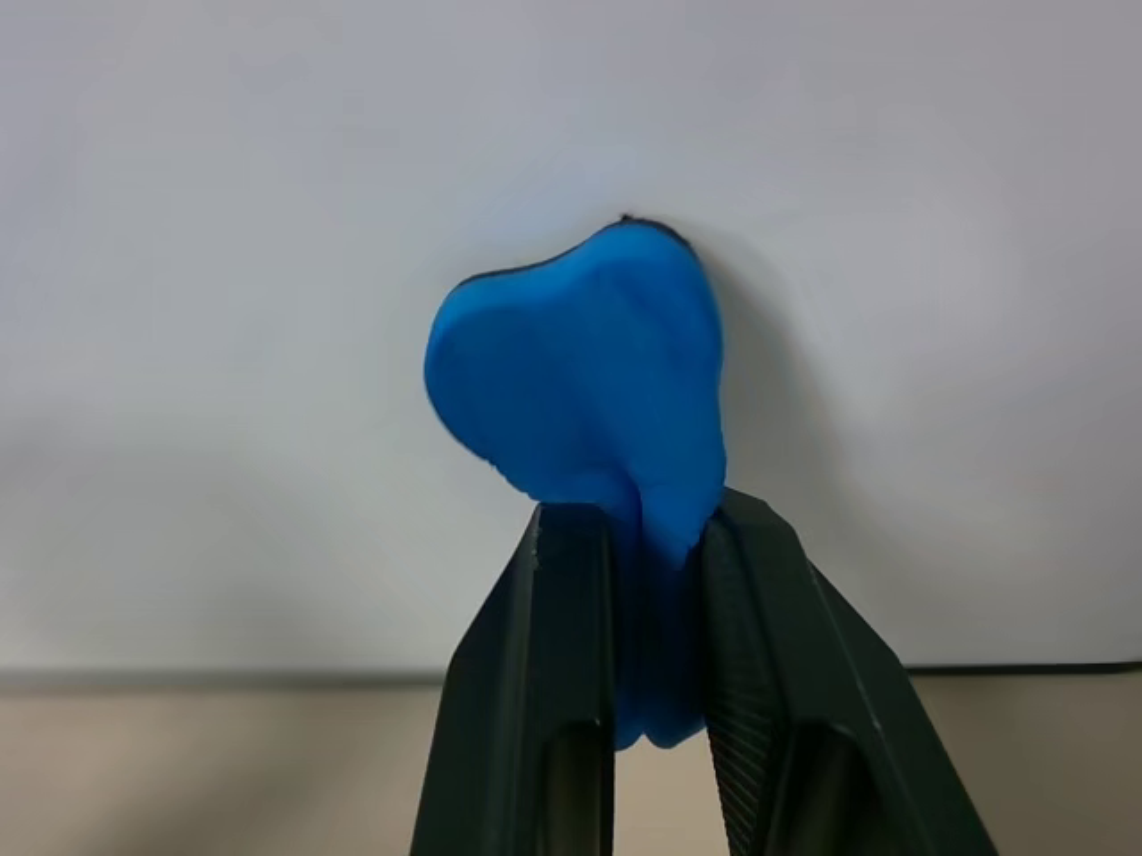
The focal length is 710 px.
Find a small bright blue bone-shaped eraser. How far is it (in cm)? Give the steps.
Location: (573, 366)
Edge pixels: (539, 263), (700, 679)
Size in the image = sqrt((700 - 539)**2 + (679 - 263)**2) = 446 px
Actual size ~ 5.3 cm
Depth = focal length * actual size / size in the image = 710 * 5.3 / 446 = 8.4 cm
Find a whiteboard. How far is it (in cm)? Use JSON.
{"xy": [252, 188], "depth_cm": 8.8}
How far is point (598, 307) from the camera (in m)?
0.081
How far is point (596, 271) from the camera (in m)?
0.080
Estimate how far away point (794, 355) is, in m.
0.100
